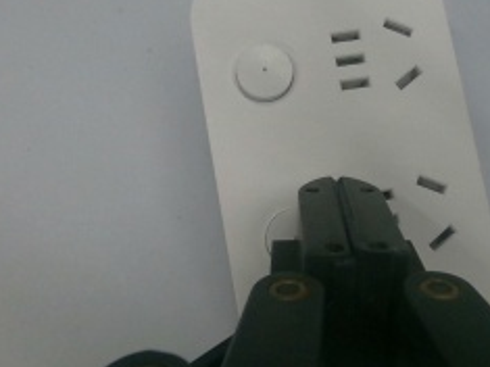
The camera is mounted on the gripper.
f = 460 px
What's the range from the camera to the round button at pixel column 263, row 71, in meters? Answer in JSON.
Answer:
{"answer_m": 0.112}
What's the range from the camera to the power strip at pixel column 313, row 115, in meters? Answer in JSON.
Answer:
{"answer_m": 0.112}
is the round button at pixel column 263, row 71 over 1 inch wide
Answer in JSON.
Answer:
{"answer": false}
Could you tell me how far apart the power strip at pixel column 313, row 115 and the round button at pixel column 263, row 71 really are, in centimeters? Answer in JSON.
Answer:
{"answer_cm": 1.6}
